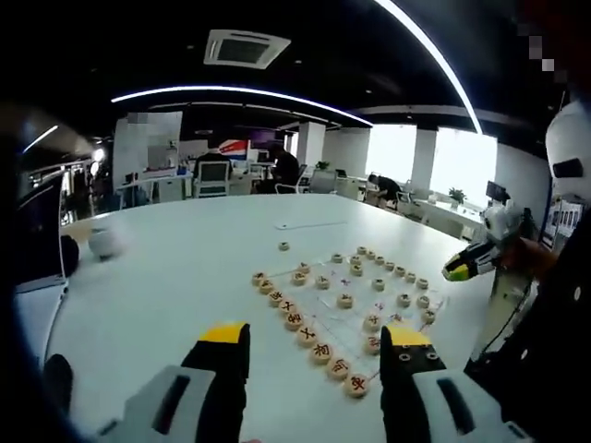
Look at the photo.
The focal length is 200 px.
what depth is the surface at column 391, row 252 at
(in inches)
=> ~20.3 in
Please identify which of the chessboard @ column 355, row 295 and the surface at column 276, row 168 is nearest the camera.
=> the chessboard @ column 355, row 295
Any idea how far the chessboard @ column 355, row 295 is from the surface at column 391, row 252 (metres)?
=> ~0.254 m
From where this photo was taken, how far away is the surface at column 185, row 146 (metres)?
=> ~4.397 m
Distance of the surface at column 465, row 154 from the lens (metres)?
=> ~2.941 m
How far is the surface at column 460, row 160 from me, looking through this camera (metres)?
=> ~3.090 m
